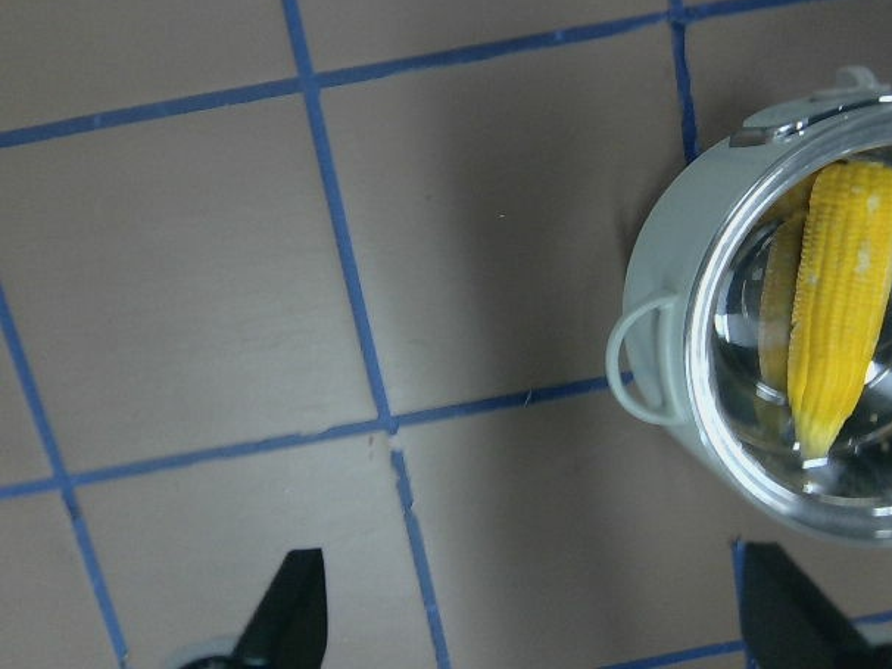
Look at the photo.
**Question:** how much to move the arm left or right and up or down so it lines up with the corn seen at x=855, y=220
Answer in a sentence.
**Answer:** Shift 0.205 meters right and 0.089 meters up.

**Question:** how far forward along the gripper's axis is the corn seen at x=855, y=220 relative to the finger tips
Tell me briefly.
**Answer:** Approx. 0.238 meters.

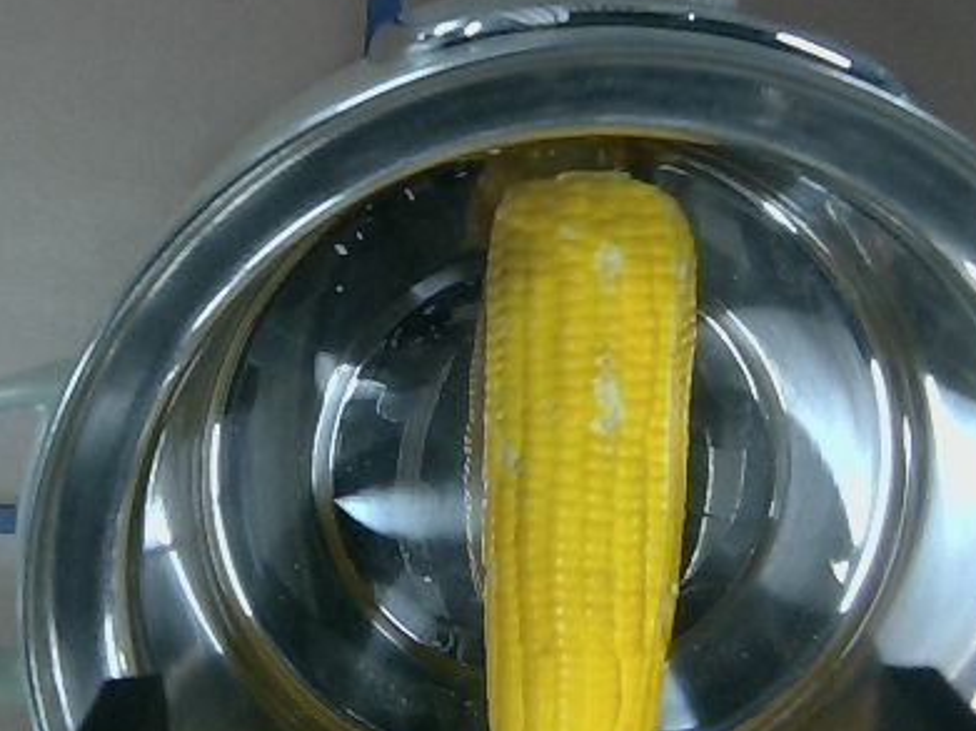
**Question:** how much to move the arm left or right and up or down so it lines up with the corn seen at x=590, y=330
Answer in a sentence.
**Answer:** Shift 0.026 meters right and 0.036 meters up.

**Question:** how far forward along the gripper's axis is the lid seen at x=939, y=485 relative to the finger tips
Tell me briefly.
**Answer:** Approx. 0.125 meters.

